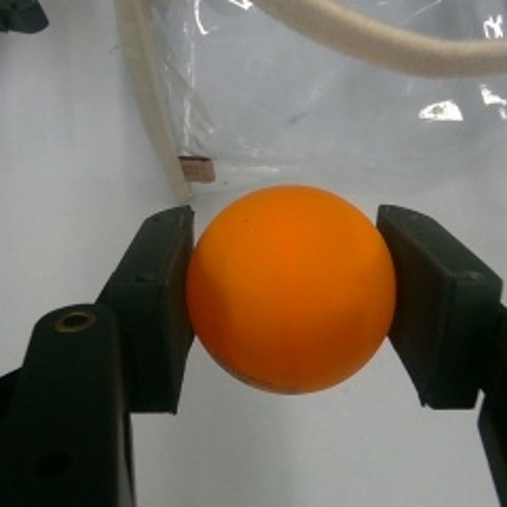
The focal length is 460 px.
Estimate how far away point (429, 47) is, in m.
0.082
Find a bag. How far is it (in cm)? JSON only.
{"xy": [292, 87], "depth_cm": 30.1}
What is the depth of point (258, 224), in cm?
9.0
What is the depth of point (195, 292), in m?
0.091
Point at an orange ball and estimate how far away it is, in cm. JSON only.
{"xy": [292, 282], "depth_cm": 8.4}
